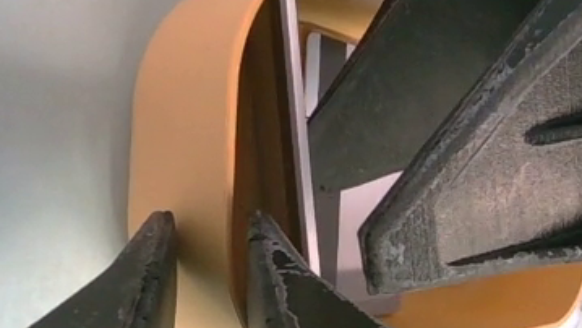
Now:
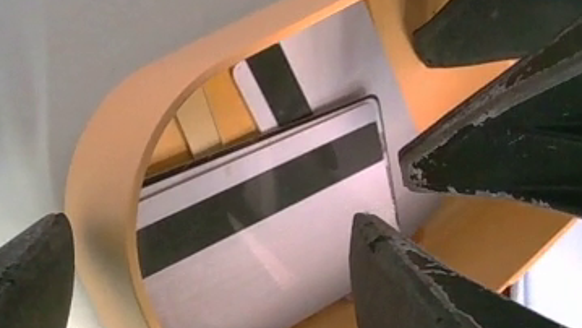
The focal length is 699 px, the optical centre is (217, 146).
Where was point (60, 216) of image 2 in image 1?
on the gripper
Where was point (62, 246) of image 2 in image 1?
on the gripper
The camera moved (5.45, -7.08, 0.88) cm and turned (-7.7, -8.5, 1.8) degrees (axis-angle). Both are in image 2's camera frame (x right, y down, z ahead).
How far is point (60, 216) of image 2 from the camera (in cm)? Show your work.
Match in image 1: it moves with the camera, so can't triangulate
Depth ≈ 14.1 cm
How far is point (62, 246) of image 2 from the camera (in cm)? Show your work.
Match in image 1: it moves with the camera, so can't triangulate
Depth ≈ 13.6 cm
